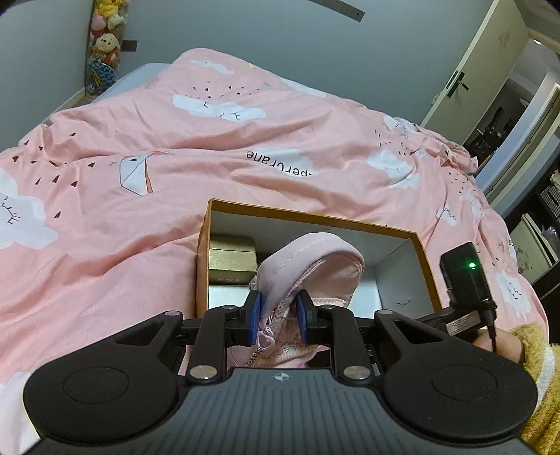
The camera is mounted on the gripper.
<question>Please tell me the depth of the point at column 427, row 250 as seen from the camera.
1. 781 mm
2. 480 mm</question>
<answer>2</answer>
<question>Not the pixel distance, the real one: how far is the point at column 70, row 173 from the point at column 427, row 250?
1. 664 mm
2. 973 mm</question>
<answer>1</answer>
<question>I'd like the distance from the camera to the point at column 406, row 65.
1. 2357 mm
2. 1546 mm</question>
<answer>2</answer>
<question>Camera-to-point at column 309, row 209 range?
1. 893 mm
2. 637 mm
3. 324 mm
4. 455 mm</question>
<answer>4</answer>
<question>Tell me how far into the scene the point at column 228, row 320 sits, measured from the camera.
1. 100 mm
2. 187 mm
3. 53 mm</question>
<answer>1</answer>
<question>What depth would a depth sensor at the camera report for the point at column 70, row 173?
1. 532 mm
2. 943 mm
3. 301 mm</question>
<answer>3</answer>
